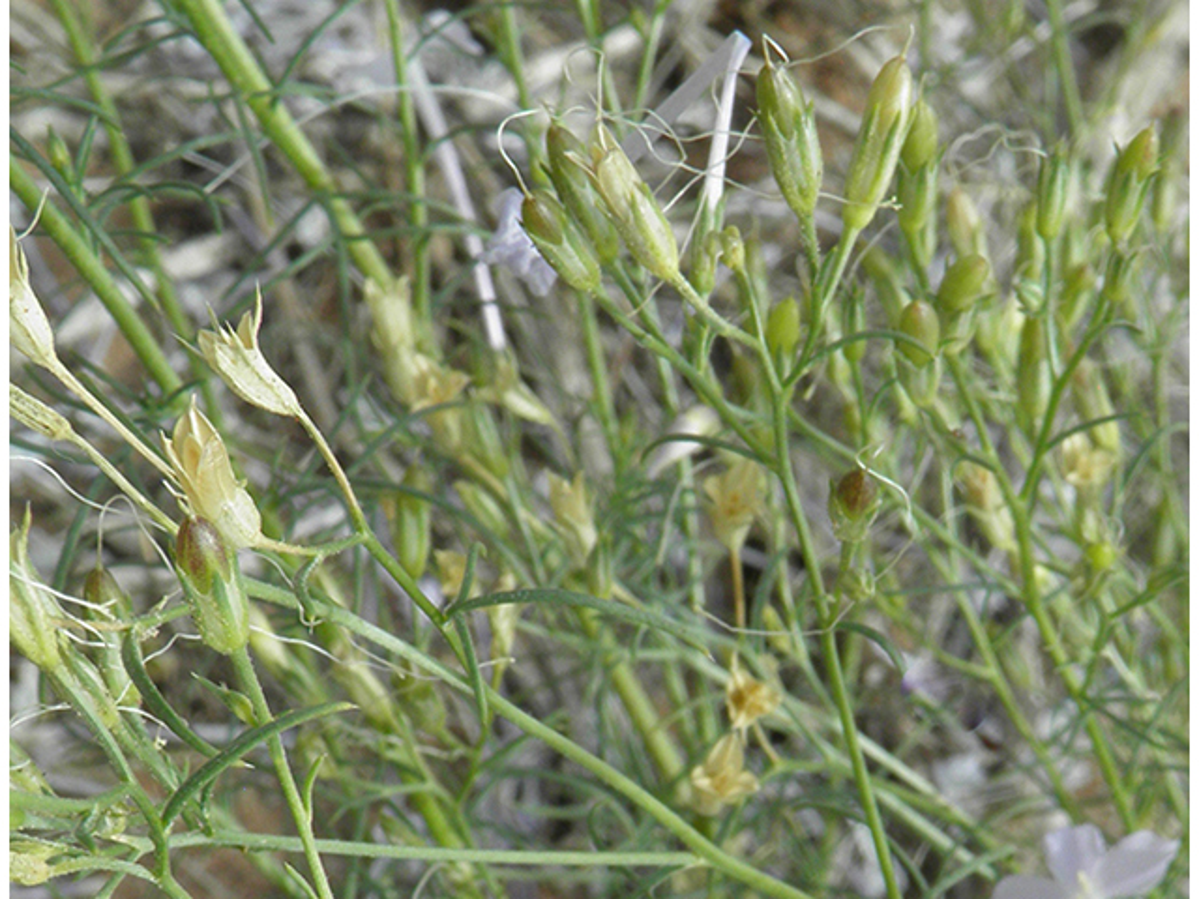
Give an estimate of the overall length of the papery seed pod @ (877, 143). 1.1 cm.
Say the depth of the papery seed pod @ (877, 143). 11.1 cm.
